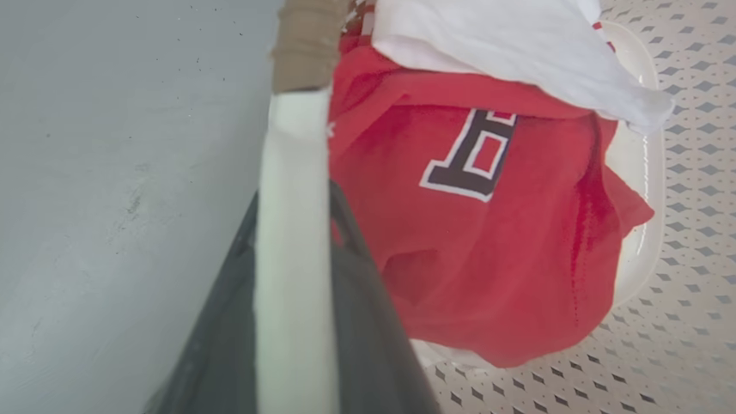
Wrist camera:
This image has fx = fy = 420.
Need depth of the surface at (532, 222) from the camera. Answer in cm. Leave out the unit.

21.1

Need depth of the surface at (500, 110) from the camera. Answer in cm. Leave out the unit.

18.8

Distance of the surface at (78, 212) relative to the surface at (494, 47)? Answer in cm. Leave out the unit.

36.9

the depth at the surface at (494, 47)? Answer in cm. Leave out the unit.

17.7

